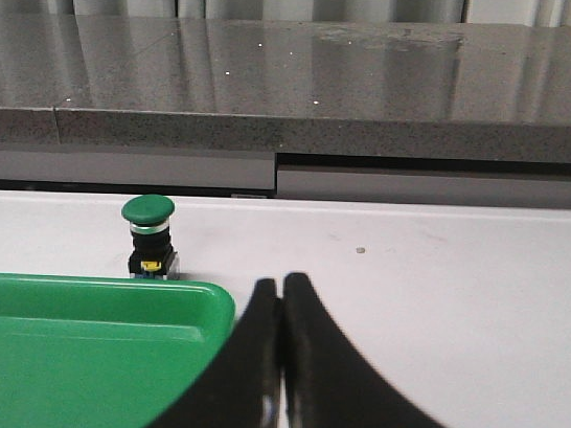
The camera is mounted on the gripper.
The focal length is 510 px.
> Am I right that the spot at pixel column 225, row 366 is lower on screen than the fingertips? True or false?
true
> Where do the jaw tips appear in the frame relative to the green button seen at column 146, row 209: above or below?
below
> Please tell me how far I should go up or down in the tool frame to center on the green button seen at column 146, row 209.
down: 0.088 meters
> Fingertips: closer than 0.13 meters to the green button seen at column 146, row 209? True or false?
false
